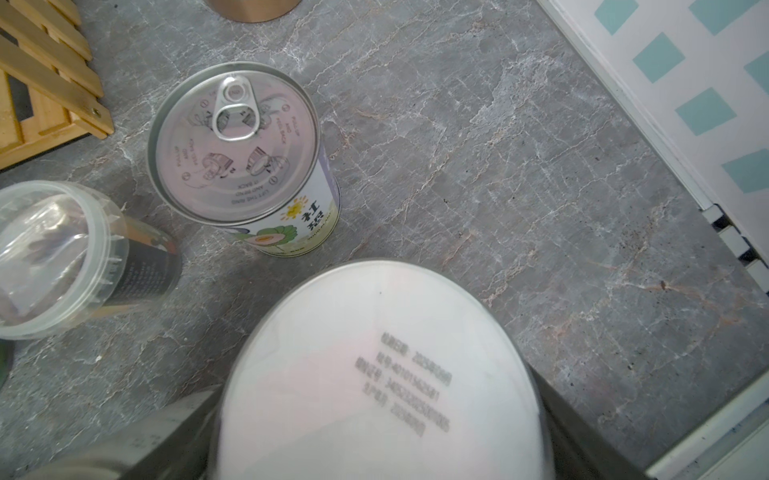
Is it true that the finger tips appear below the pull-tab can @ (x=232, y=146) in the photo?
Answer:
Yes.
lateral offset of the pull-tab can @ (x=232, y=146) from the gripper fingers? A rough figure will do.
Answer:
7 cm left, roughly.
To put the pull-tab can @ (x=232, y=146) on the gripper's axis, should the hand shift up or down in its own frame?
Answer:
Move the gripper up.
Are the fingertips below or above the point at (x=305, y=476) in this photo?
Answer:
In the photo, the fingertips are above the point at (x=305, y=476).
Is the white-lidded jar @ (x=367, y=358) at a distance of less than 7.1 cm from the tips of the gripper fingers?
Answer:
Yes
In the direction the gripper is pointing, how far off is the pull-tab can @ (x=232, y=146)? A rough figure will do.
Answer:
6 cm ahead.
